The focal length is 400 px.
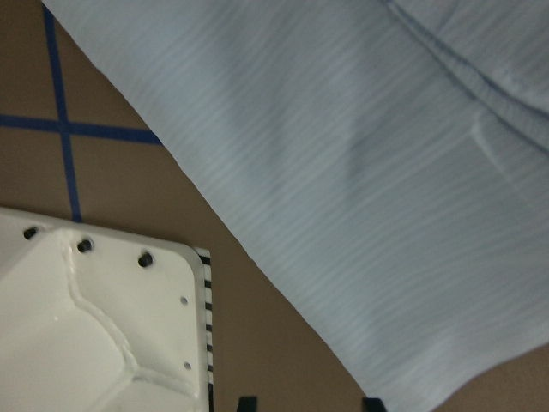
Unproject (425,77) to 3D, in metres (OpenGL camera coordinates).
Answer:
(0.081, 0.068, -0.213)

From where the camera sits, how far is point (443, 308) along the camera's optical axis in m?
0.245

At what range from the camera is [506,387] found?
0.249 metres

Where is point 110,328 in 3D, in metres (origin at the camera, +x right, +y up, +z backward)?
(-0.152, -0.114, -0.364)

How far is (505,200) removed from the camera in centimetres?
21.7

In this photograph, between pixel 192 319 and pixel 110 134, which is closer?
pixel 110 134

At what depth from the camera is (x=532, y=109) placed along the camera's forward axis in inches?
7.89

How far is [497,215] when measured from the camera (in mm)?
220

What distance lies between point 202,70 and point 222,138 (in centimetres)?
4.4

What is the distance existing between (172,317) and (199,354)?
0.127 ft

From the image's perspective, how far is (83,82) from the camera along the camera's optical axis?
11.55 inches

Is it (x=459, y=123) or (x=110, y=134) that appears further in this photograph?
(x=110, y=134)

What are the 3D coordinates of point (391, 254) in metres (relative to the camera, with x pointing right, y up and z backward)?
(0.072, -0.031, -0.247)

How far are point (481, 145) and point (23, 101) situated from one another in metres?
0.334

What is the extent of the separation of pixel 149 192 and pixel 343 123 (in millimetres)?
157

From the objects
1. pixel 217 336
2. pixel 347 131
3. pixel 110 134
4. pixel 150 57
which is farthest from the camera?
pixel 217 336

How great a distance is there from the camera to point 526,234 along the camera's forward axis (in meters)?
0.218

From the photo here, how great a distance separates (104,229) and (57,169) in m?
0.062

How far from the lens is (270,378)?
0.315 m

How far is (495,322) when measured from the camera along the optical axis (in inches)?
9.34

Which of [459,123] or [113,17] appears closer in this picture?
[459,123]

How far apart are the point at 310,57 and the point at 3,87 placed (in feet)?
0.846

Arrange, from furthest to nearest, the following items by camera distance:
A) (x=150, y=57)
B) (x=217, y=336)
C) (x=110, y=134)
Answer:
1. (x=217, y=336)
2. (x=110, y=134)
3. (x=150, y=57)
